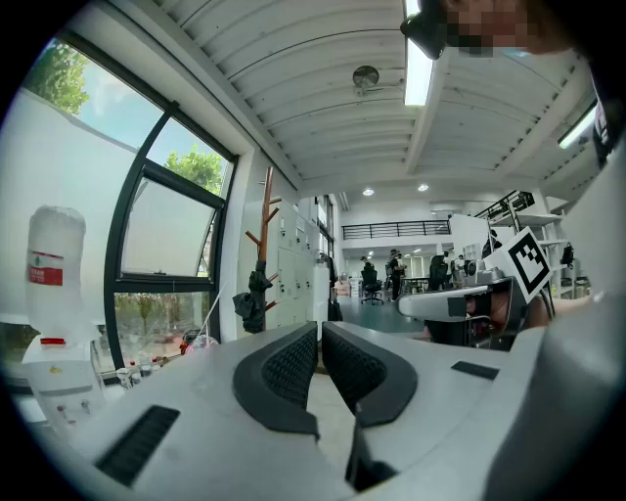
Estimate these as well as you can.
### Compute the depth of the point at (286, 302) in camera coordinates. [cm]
About 121.9 centimetres.

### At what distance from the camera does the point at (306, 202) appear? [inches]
About 122.6 inches.

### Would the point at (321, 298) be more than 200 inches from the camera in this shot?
No.

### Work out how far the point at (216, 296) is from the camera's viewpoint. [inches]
About 49.1 inches.

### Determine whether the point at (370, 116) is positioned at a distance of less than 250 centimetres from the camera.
Yes.

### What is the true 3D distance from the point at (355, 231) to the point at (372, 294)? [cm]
About 212.3 centimetres.

